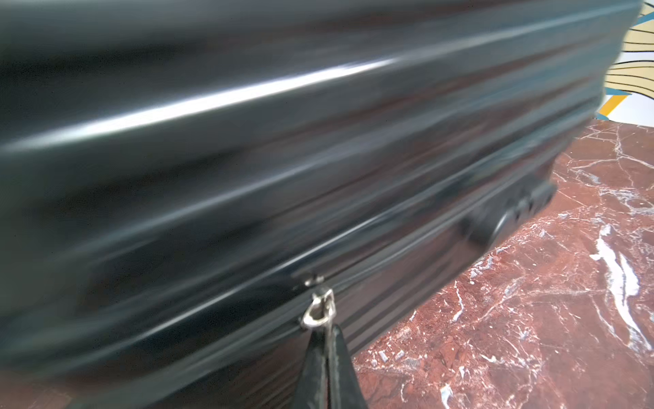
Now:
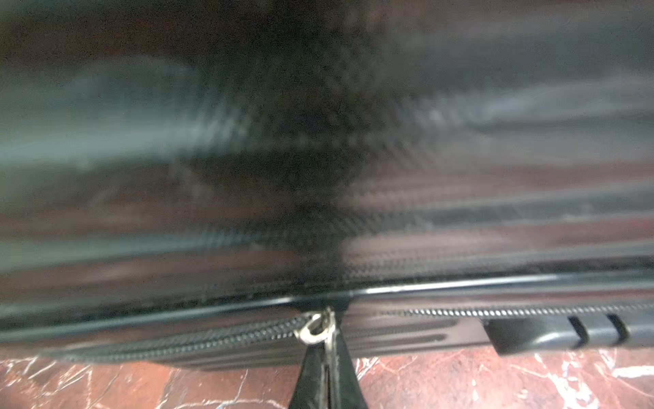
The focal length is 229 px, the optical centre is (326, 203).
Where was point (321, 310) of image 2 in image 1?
moved
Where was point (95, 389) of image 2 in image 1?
out of view
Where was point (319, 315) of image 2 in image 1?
moved
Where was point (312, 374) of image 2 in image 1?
on the gripper
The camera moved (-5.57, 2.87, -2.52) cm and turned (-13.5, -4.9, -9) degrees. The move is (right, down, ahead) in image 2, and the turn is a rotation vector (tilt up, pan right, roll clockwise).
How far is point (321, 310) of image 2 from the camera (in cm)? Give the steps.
Match in image 1: it moved, so can't triangulate
Depth by eye: about 8.3 cm
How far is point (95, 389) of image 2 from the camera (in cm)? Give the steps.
Match in image 1: out of view, so can't triangulate
Depth by eye: about 16.6 cm
